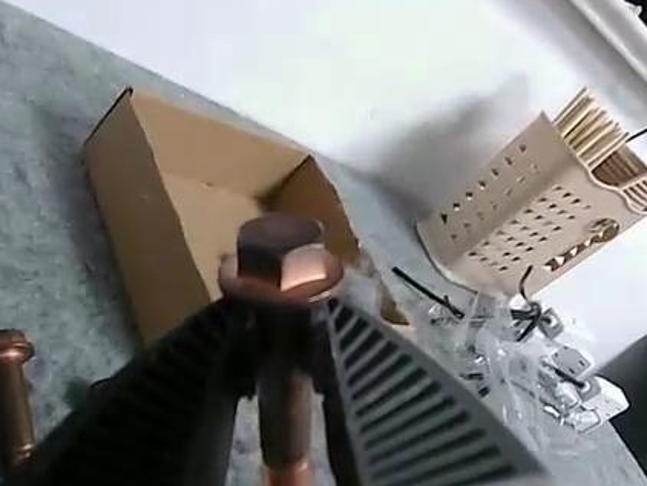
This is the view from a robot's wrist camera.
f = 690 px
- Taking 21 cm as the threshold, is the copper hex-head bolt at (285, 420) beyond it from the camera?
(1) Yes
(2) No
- (2)
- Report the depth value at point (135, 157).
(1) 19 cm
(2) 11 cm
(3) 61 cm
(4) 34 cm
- (4)
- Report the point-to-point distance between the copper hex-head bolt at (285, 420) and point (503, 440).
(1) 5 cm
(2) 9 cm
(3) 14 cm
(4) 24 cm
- (1)
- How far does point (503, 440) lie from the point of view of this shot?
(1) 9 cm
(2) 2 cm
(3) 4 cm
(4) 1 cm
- (1)
